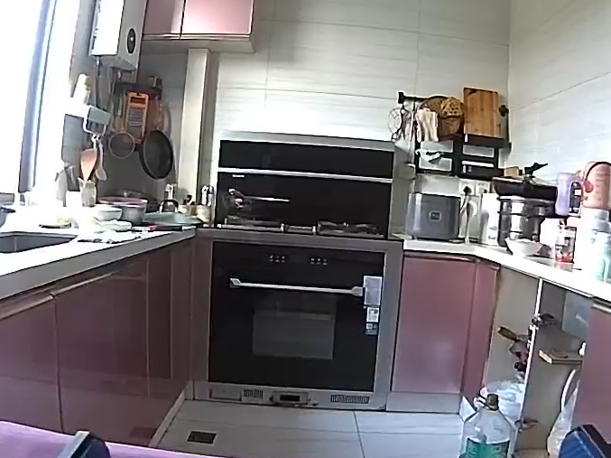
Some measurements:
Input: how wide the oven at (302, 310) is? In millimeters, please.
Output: The real-world width of the oven at (302, 310) is close to 803 mm.
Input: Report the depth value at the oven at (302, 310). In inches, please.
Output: The depth of the oven at (302, 310) is 94.2 in.
